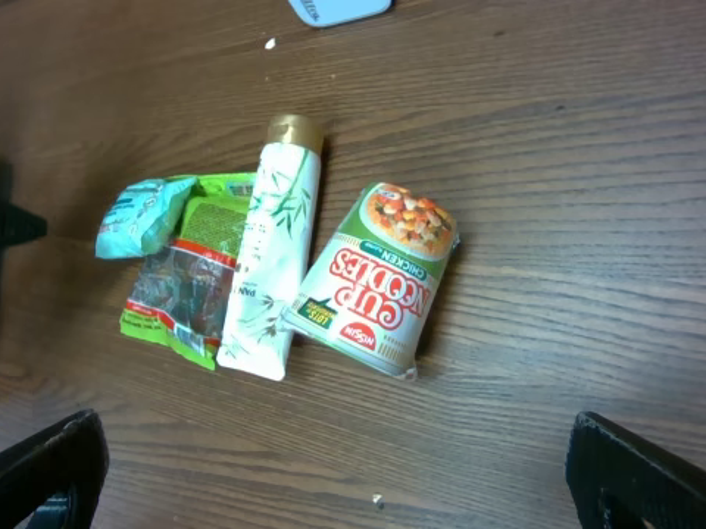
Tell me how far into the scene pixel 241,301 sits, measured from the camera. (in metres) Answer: 0.357 metres
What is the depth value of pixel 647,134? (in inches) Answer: 12.1 inches
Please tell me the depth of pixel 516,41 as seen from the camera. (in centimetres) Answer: 35.7 centimetres
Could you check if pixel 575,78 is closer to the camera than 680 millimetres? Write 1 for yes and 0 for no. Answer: 1
